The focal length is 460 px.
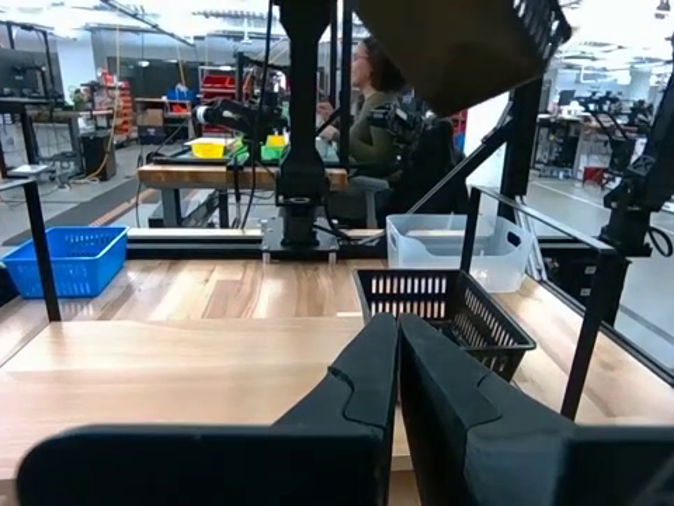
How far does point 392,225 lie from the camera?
674 millimetres

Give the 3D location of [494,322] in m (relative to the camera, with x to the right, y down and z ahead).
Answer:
(0.157, 0.069, 0.443)

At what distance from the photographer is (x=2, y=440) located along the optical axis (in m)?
0.291

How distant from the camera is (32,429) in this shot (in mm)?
302

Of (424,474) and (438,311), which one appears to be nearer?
(424,474)

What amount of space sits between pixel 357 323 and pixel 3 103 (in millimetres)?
4901

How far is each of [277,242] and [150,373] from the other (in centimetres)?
40.4

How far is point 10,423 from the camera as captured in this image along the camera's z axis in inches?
12.02

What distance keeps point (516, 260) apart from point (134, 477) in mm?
664

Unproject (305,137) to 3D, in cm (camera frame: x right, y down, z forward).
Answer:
(-4.8, -17.9, 70.7)

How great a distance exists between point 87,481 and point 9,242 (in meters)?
3.907

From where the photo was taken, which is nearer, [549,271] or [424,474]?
[424,474]

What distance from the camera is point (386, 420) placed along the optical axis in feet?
0.192

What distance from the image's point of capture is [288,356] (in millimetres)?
393

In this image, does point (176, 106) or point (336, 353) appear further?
point (176, 106)

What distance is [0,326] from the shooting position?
519 millimetres

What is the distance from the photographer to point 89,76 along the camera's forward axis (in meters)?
4.415

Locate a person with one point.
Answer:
(369, 141)
